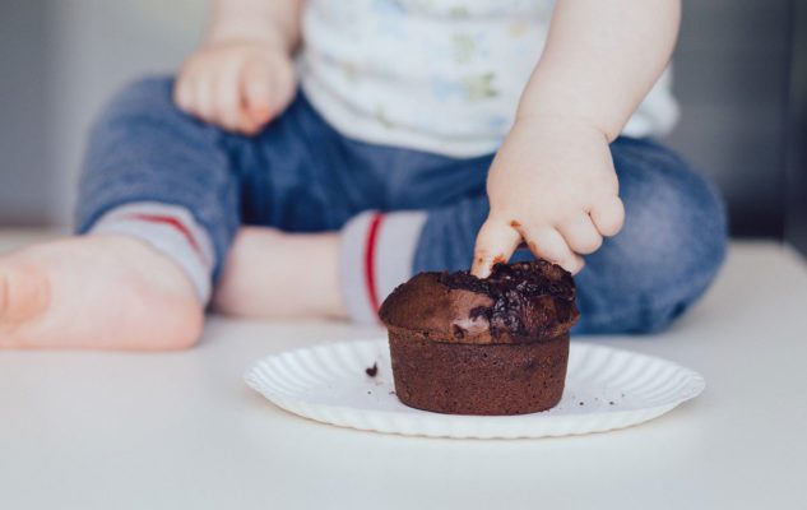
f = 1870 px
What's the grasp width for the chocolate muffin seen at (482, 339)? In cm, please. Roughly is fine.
7 centimeters.

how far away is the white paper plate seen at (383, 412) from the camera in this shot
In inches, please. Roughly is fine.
26 inches.

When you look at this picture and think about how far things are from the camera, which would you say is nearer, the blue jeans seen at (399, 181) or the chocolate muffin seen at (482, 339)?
The chocolate muffin.

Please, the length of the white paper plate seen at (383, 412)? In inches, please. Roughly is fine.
7 inches.

